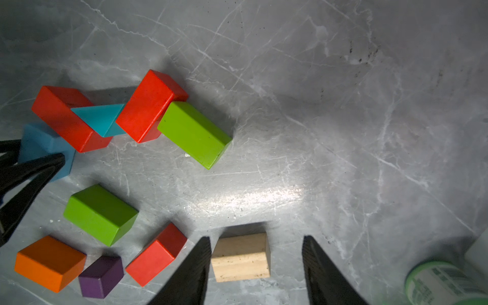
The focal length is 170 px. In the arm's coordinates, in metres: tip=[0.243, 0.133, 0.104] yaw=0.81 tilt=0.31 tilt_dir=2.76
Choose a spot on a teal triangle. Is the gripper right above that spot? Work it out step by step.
Teal triangle: pixel (99, 117)
Going straight down, the gripper lands at: (259, 182)
Gap right in the image ~ -0.150 m
Gap up in the image ~ 0.067 m
Image right, in the arm's axes = (cos(yaw), sin(yaw)) = (cos(0.81), sin(0.81)) = (0.689, 0.724)
Image up, in the arm's axes = (-sin(yaw), cos(yaw)) = (-0.724, 0.689)
Move = gap right * image right + gap up * image up = -0.150 * (0.689, 0.724) + 0.067 * (-0.724, 0.689) = (-0.152, -0.062) m
New position = tip + move = (0.243, 0.133) + (-0.152, -0.062) = (0.091, 0.071) m
Length of the move = sqrt((-0.152)**2 + (-0.062)**2) = 0.164 m
Lined up (within 0.02 m)? 0.164 >= 0.02, so no
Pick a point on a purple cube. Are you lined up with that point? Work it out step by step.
Purple cube: pixel (100, 276)
Going straight down, the gripper lands at: (259, 182)
Gap right in the image ~ -0.187 m
Gap up in the image ~ -0.109 m
Image right, in the arm's axes = (cos(yaw), sin(yaw)) = (cos(0.81), sin(0.81)) = (0.689, 0.724)
Image up, in the arm's axes = (-sin(yaw), cos(yaw)) = (-0.724, 0.689)
Move = gap right * image right + gap up * image up = -0.187 * (0.689, 0.724) + (-0.109) * (-0.724, 0.689) = (-0.050, -0.210) m
New position = tip + move = (0.243, 0.133) + (-0.050, -0.210) = (0.193, -0.077) m
Length of the move = sqrt((-0.050)**2 + (-0.210)**2) = 0.216 m
Lined up (within 0.02 m)? 0.216 >= 0.02, so no
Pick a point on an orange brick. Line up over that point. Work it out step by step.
Orange brick: pixel (49, 263)
Going straight down, the gripper lands at: (259, 182)
Gap right in the image ~ -0.256 m
Gap up in the image ~ -0.100 m
Image right, in the arm's axes = (cos(yaw), sin(yaw)) = (cos(0.81), sin(0.81)) = (0.689, 0.724)
Image up, in the arm's axes = (-sin(yaw), cos(yaw)) = (-0.724, 0.689)
Move = gap right * image right + gap up * image up = -0.256 * (0.689, 0.724) + (-0.100) * (-0.724, 0.689) = (-0.104, -0.254) m
New position = tip + move = (0.243, 0.133) + (-0.104, -0.254) = (0.139, -0.121) m
Length of the move = sqrt((-0.104)**2 + (-0.254)**2) = 0.274 m
Lined up to begin with (within 0.02 m)? 0.274 >= 0.02, so no
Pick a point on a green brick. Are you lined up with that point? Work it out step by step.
Green brick: pixel (102, 215)
Going straight down, the gripper lands at: (259, 182)
Gap right in the image ~ -0.168 m
Gap up in the image ~ -0.032 m
Image right, in the arm's axes = (cos(yaw), sin(yaw)) = (cos(0.81), sin(0.81)) = (0.689, 0.724)
Image up, in the arm's axes = (-sin(yaw), cos(yaw)) = (-0.724, 0.689)
Move = gap right * image right + gap up * image up = -0.168 * (0.689, 0.724) + (-0.032) * (-0.724, 0.689) = (-0.093, -0.144) m
New position = tip + move = (0.243, 0.133) + (-0.093, -0.144) = (0.150, -0.011) m
Length of the move = sqrt((-0.093)**2 + (-0.144)**2) = 0.171 m
Lined up (within 0.02 m)? 0.171 >= 0.02, so no
